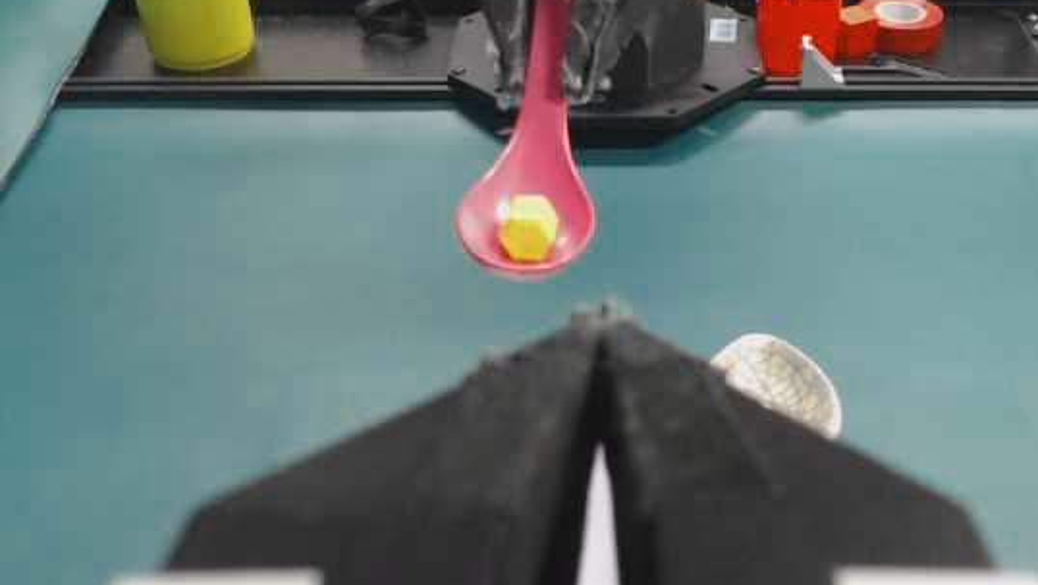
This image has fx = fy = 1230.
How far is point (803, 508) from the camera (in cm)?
6.7
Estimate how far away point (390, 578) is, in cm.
6.1
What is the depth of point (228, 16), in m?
0.839
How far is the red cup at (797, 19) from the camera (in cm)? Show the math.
Actual size ≈ 5.4 cm
Edge pixels: (759, 19), (838, 19)
Size in the image = 838 − 759 = 79 px
Distance from the camera = focal length × actual size ÷ size in the image = 1230 × 5.4 ÷ 79 = 84.1 cm
